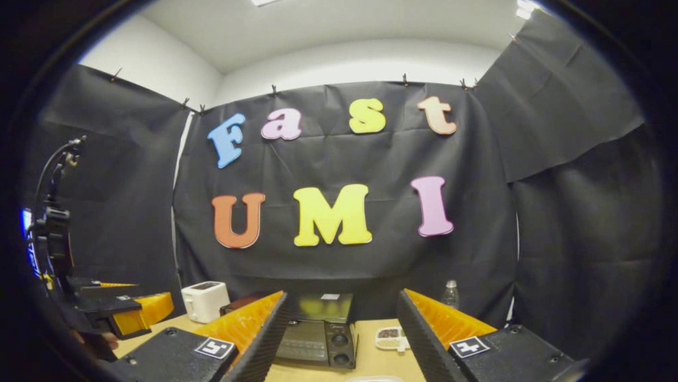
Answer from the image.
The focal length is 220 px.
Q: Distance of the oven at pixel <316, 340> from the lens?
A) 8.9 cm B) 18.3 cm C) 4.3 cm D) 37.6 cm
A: D
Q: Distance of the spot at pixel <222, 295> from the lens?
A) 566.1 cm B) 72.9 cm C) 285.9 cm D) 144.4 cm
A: B
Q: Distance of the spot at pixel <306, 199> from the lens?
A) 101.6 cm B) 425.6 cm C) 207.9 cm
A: A
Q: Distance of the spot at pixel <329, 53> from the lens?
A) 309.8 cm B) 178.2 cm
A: B
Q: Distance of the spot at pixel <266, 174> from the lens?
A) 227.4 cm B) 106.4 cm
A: B
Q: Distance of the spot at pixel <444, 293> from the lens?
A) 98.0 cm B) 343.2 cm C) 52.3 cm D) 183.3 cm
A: C
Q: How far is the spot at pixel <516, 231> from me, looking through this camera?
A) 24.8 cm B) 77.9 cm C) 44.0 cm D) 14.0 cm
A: B
